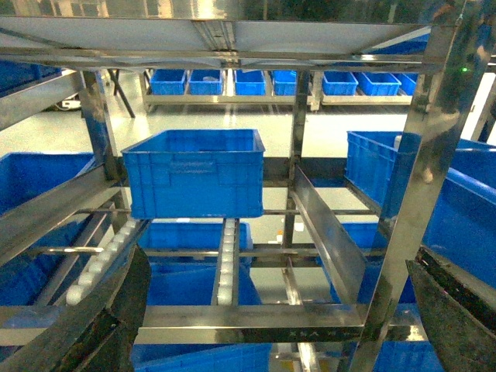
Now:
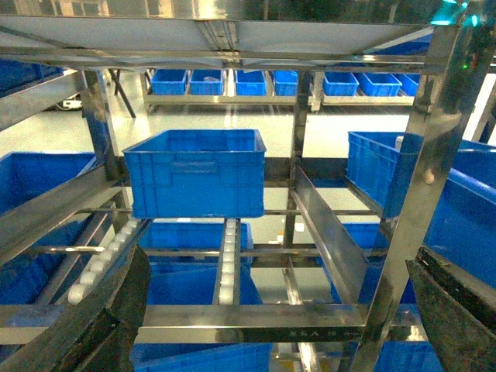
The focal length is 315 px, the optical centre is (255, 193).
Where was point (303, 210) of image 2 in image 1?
[302, 210]
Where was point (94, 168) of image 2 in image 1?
[93, 168]
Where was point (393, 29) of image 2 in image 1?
[391, 29]
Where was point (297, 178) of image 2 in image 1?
[297, 178]
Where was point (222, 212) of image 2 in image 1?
[221, 212]
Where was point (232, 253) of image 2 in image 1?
[230, 253]
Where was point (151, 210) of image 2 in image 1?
[150, 210]
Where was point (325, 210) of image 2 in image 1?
[324, 210]
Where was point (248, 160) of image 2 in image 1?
[247, 160]
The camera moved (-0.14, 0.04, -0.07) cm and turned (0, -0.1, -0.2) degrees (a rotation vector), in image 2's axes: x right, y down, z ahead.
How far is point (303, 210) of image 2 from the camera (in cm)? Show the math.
In image 1: (302, 210)
Lens distortion: small
Without the rotation = (302, 210) rotated by (0, 0.1, 0.2) degrees = (303, 210)
Shift in x = 303 - 303 = 0 px, too small to triangulate
Depth ≈ 90.7 cm
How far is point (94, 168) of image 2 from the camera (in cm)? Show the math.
In image 1: (93, 168)
Lens distortion: small
Without the rotation = (93, 168) rotated by (0, 0.1, 0.2) degrees = (94, 167)
Shift in y = 167 - 168 = -1 px, too small to triangulate
Depth ≈ 99.1 cm
